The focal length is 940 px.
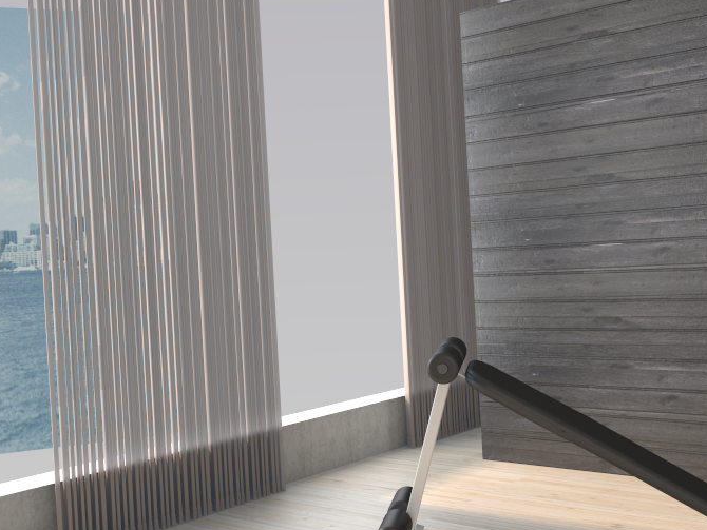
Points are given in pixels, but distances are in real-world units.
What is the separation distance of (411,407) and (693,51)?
221 centimetres

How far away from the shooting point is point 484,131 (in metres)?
4.39

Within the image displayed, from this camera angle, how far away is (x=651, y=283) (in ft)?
12.8

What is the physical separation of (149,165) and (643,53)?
6.79 ft

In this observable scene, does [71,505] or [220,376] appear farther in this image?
[220,376]

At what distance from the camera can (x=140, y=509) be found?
3521 millimetres

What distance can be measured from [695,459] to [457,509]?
1.02 meters

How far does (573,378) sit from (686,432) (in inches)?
21.3

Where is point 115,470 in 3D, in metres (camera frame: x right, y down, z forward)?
(-0.87, 0.75, 3.45)

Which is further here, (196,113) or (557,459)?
(557,459)

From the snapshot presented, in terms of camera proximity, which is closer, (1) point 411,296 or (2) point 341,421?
(2) point 341,421

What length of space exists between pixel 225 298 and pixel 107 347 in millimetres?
593

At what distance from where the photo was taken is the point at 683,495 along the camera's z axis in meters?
2.35

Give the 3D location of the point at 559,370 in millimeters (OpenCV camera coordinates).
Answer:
(928, 475, 4184)

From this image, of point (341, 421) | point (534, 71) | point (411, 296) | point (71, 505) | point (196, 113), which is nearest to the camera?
point (71, 505)

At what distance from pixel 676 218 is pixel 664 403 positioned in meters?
0.77

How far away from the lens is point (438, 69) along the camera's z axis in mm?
5102

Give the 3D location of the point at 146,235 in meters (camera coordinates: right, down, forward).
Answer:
(-0.79, -0.11, 3.59)

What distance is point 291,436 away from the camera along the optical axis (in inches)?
168

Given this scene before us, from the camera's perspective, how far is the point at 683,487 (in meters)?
2.37

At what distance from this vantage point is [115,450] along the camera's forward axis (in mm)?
3449

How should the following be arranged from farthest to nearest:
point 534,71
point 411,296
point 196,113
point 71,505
point 411,296, point 534,71, point 196,113, point 71,505

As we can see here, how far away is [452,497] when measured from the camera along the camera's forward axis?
12.5ft
